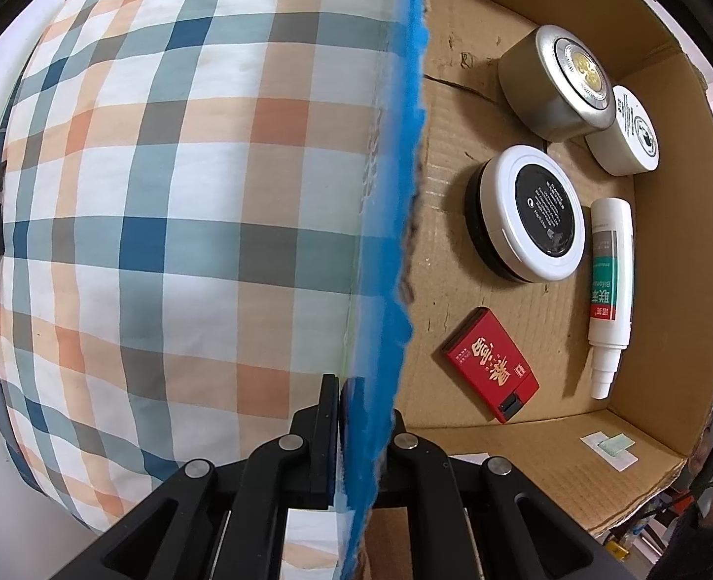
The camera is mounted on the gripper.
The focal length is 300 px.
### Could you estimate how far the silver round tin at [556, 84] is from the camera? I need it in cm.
~10.5 cm.

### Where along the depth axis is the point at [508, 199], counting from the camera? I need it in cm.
~12.7 cm.

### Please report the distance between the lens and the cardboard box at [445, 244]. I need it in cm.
~15.7 cm.

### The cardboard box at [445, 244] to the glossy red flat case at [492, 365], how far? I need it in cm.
~7.2 cm.

